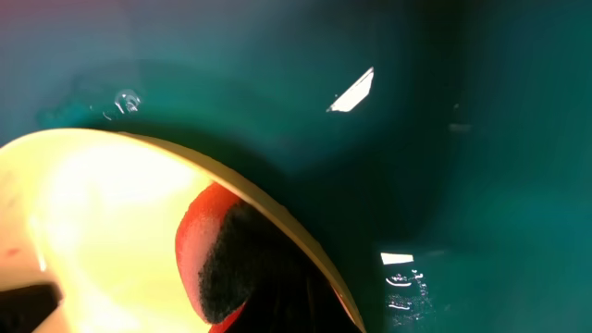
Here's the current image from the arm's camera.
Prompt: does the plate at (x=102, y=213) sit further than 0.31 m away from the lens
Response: No.

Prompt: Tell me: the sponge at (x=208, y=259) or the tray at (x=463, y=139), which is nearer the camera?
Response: The tray.

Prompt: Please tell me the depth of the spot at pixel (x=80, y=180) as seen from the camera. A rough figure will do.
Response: 0.12 m.

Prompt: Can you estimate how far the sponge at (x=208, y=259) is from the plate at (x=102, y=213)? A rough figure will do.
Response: 0.06 m.

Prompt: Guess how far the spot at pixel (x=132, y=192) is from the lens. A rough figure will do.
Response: 0.12 m.

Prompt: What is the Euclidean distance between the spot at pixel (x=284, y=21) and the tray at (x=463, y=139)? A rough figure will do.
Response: 0.06 m.

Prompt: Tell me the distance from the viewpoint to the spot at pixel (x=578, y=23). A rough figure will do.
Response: 0.06 m.

